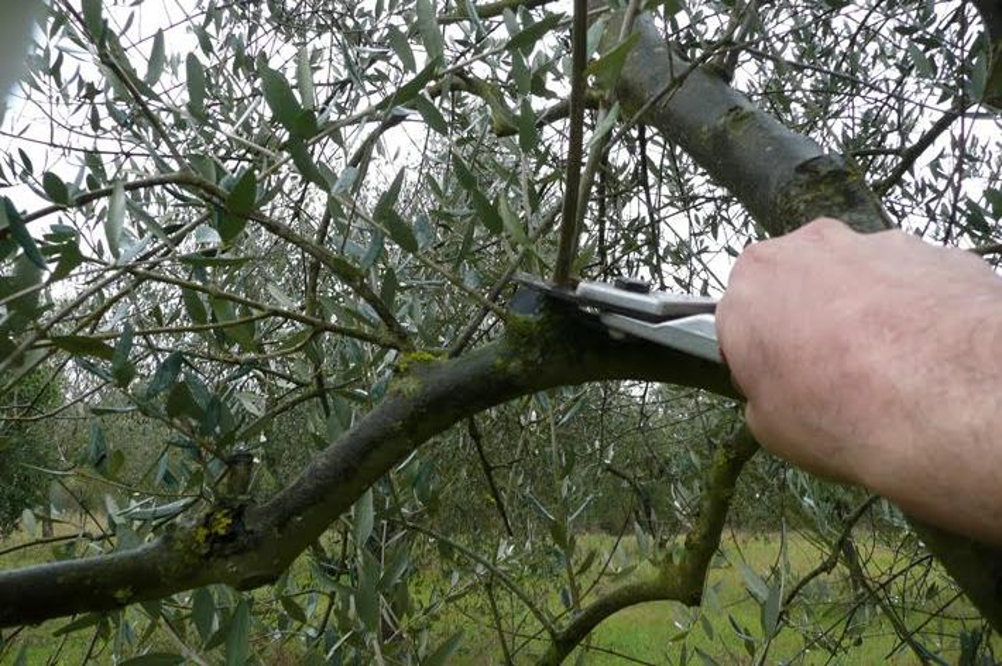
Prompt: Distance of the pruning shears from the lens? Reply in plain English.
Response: The pruning shears appear at a camera distance of 81.4 cm.

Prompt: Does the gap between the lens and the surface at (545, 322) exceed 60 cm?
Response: yes

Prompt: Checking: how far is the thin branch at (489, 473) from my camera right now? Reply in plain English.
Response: The thin branch at (489, 473) has a depth from the camera of 120.9 cm.

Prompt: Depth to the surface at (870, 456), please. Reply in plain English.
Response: From the look of it, the surface at (870, 456) is 68.8 cm from the camera.

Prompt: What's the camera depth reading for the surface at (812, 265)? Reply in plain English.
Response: Along the camera's viewing axis, the surface at (812, 265) is 74.1 cm out.

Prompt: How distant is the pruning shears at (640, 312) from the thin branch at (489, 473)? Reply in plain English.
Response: Measured point to point, the thin branch at (489, 473) and the pruning shears at (640, 312) are 42.4 cm apart.

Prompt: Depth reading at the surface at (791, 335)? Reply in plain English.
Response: The distance between the lens and the surface at (791, 335) is 72.3 cm.

